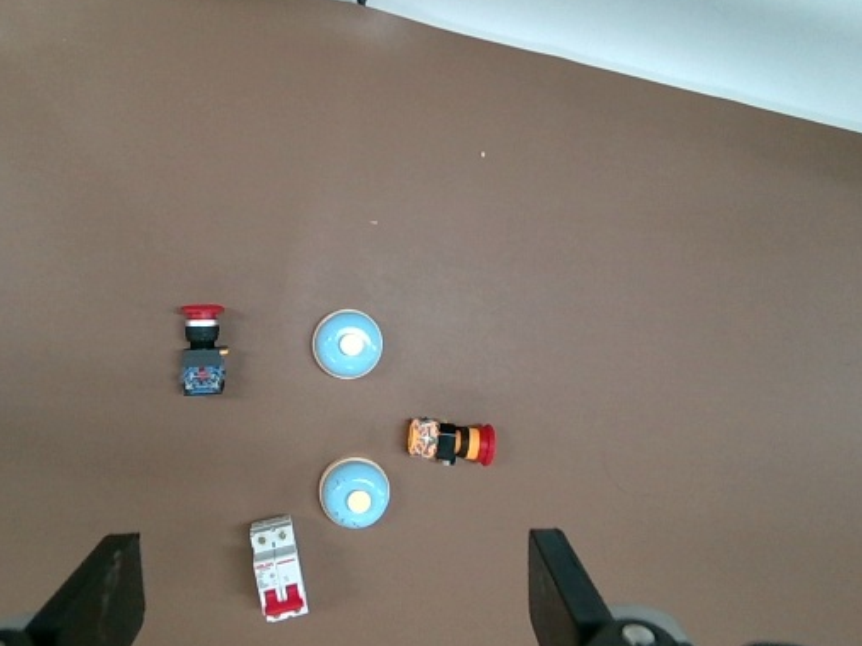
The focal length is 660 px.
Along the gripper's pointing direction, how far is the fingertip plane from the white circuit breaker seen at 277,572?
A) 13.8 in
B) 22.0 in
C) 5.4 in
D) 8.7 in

A)

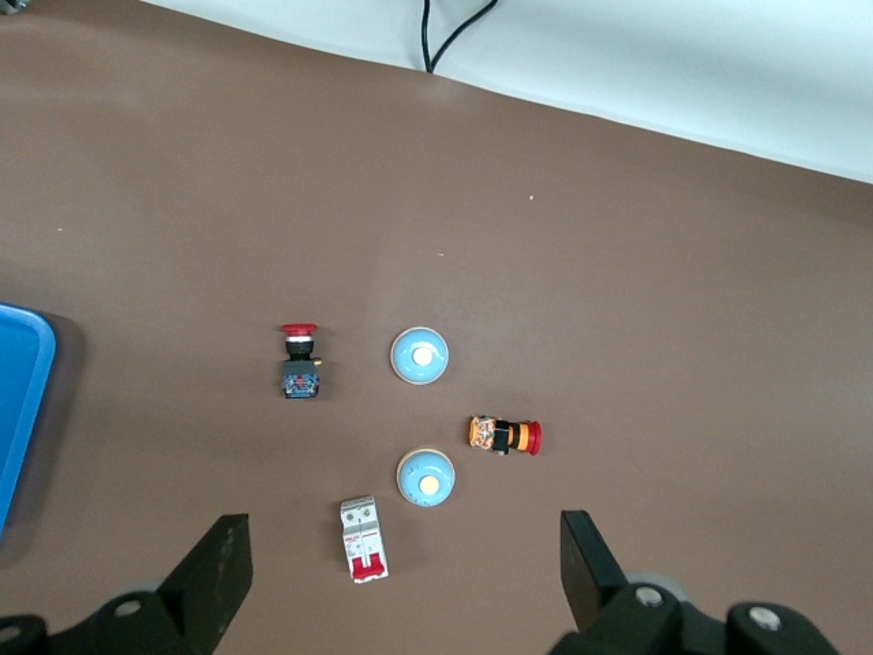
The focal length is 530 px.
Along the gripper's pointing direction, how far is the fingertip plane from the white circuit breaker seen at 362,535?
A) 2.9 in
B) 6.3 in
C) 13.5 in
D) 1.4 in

C)

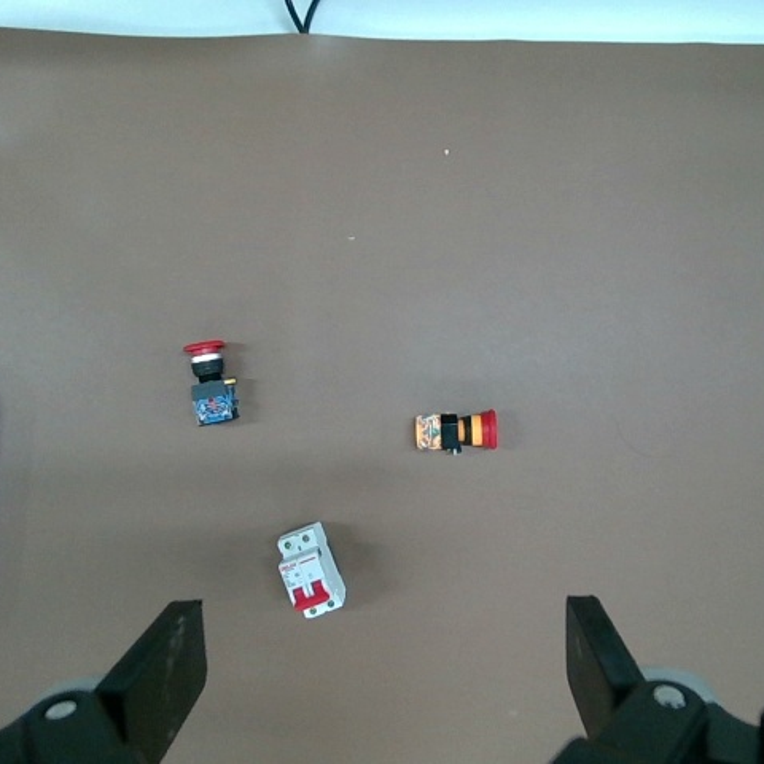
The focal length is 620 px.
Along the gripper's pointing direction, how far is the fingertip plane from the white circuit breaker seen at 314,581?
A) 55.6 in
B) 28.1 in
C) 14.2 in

C)

